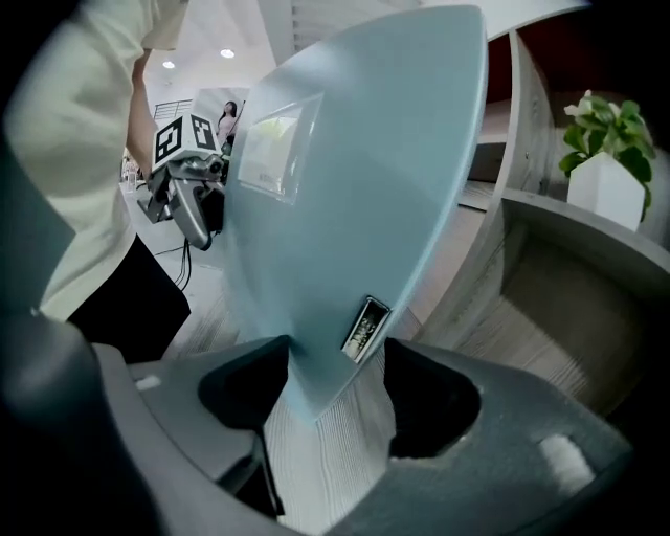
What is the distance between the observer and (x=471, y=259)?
136 mm

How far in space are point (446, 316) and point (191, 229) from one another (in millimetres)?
320

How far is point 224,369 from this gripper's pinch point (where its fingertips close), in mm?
71

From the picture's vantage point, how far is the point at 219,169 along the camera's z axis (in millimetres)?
185

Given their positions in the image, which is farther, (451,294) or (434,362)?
(451,294)

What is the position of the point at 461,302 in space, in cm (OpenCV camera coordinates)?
(15.4, 4.7, 16.0)

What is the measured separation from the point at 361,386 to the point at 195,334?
25.0cm

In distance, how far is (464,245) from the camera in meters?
0.265

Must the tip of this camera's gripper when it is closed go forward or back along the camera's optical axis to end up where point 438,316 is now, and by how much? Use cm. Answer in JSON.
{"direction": "forward", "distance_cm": 6.0}

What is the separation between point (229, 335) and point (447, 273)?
417 mm

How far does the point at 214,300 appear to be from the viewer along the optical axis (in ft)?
0.787

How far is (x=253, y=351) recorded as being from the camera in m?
0.066

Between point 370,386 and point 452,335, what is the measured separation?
144mm

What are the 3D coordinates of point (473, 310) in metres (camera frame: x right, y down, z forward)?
(0.195, 0.066, 0.175)

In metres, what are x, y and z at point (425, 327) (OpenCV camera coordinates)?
(0.117, 0.082, 0.180)

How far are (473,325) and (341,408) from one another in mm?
232

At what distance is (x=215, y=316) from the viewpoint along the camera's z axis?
0.216 meters

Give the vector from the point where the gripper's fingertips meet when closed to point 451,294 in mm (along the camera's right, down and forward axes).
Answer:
(140, -18, 47)

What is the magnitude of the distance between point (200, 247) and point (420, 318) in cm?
44.1

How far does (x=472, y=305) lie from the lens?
0.169m

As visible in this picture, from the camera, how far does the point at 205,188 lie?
0.581 feet

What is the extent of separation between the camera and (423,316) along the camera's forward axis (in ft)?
1.110

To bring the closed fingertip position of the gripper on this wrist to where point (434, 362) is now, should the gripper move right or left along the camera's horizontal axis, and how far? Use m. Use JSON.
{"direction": "right", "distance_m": 0.049}

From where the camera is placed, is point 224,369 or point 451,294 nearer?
point 224,369

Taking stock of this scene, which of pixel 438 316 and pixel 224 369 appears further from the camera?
pixel 438 316
